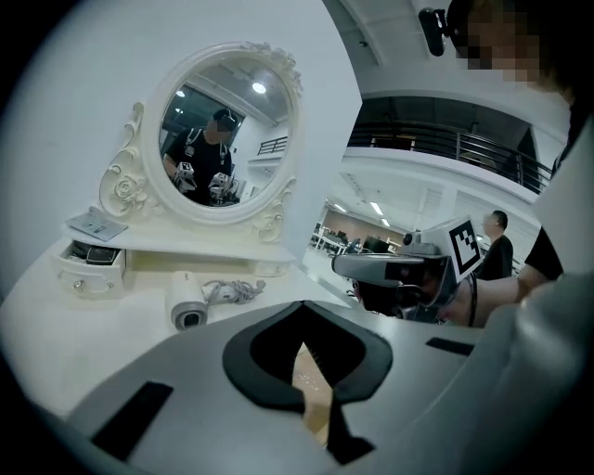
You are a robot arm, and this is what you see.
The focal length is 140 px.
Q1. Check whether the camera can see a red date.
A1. No.

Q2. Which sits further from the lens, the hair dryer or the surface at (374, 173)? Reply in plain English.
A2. The surface at (374, 173), by depth.

